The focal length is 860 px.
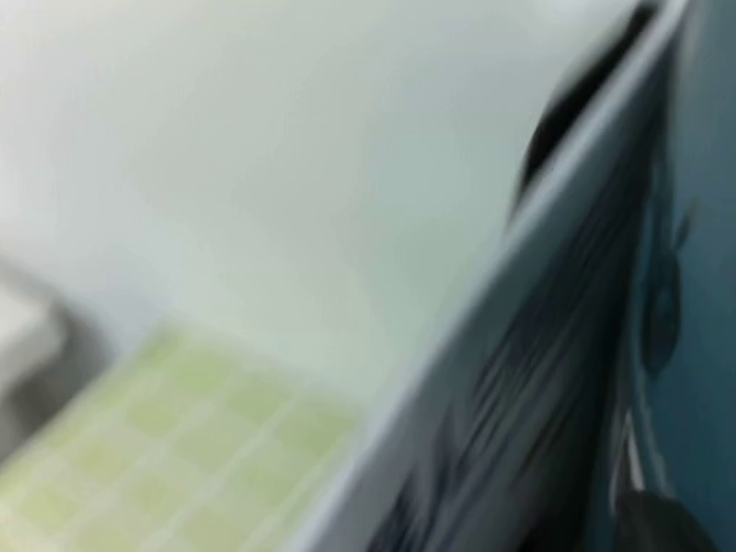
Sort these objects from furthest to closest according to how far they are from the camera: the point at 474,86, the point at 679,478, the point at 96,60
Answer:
the point at 96,60 > the point at 474,86 > the point at 679,478

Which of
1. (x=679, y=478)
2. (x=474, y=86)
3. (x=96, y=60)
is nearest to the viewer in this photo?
(x=679, y=478)

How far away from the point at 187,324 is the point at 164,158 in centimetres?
14.8

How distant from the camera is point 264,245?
53.4 centimetres

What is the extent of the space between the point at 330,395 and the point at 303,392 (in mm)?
19

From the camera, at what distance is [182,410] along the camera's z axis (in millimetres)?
580

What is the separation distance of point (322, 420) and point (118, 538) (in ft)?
0.465

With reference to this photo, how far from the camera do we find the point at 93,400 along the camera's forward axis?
597mm

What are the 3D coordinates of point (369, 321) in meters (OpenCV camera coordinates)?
(0.001, 0.028, 0.517)

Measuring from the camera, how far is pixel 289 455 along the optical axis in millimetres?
542

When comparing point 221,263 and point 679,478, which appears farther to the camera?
point 221,263

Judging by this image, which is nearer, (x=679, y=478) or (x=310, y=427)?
(x=679, y=478)

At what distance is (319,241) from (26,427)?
1.126ft

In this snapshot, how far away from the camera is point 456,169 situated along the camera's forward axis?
415mm

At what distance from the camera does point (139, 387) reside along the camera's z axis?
0.602m

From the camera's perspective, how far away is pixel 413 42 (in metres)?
0.388

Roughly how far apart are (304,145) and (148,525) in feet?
0.793

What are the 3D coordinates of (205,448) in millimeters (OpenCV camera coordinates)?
(-104, 110, 552)

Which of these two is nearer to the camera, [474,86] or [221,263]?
[474,86]

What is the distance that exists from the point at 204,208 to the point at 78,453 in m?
0.179

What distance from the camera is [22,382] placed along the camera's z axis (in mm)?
685

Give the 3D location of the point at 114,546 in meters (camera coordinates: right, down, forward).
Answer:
(-0.147, 0.157, 0.500)

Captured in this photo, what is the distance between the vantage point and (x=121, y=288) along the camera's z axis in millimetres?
667
